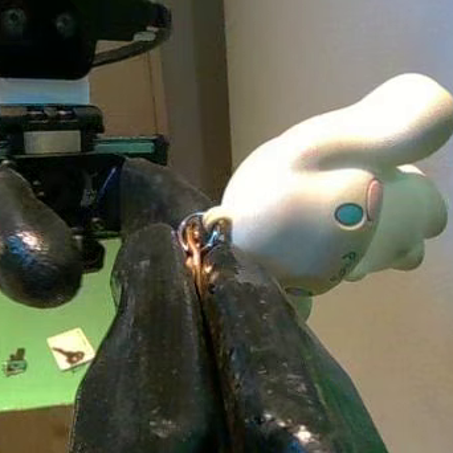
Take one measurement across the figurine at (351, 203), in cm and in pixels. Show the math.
Physical size ≈ 3.5 cm
Edges: (310, 117), (383, 269)
Apparent size = sqrt((383 - 310)^2 + (269 - 117)^2) = 169 px
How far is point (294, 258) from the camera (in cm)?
9.9
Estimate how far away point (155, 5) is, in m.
0.190
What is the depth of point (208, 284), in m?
0.078
